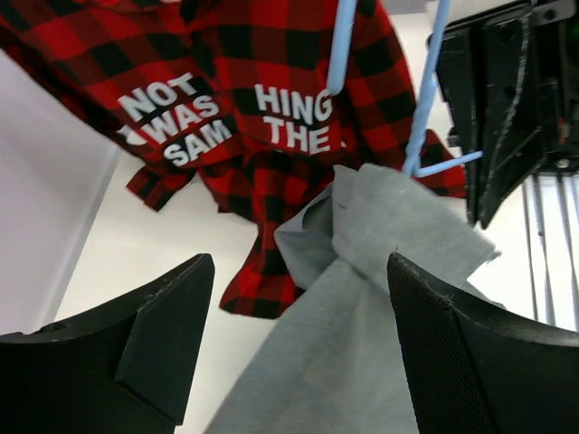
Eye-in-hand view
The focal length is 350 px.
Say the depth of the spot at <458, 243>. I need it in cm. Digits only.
18.0
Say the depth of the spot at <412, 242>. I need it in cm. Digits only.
18.3
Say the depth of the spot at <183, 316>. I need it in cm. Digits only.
11.5
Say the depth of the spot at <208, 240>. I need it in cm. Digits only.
57.5
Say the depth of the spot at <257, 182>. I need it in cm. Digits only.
53.6
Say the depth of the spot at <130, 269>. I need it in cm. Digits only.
58.4
